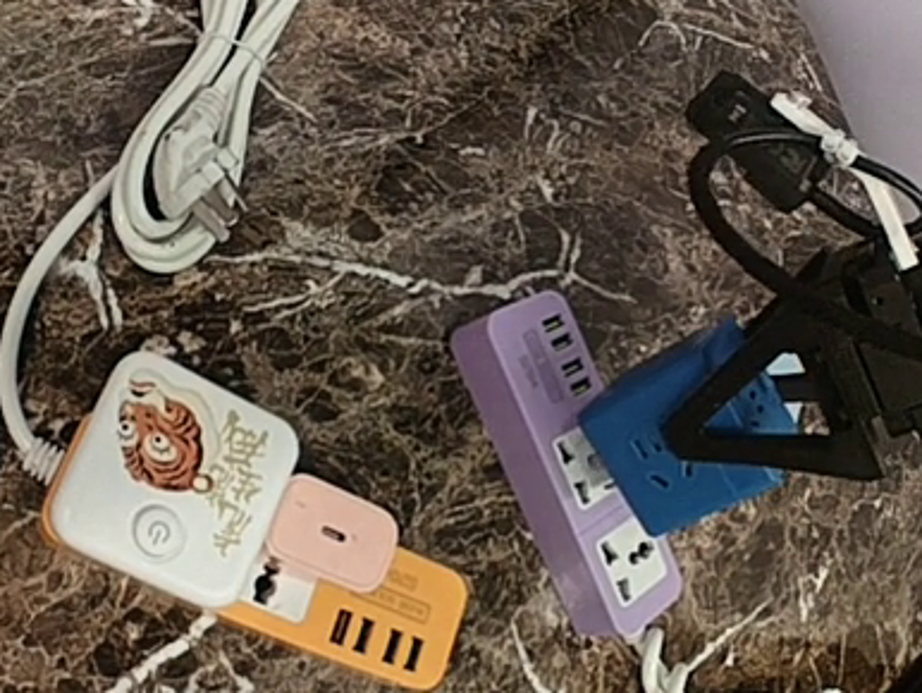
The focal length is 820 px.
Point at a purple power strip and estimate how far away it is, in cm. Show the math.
Pixel: (524, 357)
Opposite edges: (501, 308), (642, 630)
Size in the image = sqrt((642 - 501)**2 + (630 - 308)**2) = 352 px
True size ~ 15.9 cm
Depth = focal length * true size / size in the image = 820 * 15.9 / 352 = 37.0 cm
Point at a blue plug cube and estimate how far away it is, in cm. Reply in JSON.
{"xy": [672, 493], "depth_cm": 30.5}
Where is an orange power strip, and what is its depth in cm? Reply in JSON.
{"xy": [390, 632], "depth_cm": 29.1}
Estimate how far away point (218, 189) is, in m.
0.294
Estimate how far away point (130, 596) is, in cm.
27.1
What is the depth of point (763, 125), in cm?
25.8
